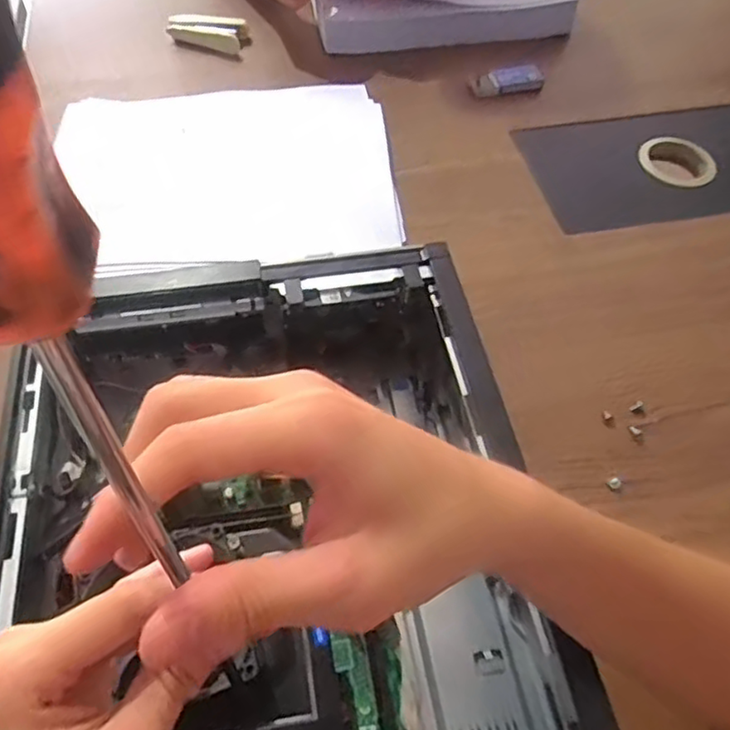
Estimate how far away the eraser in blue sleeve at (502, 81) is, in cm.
69.6
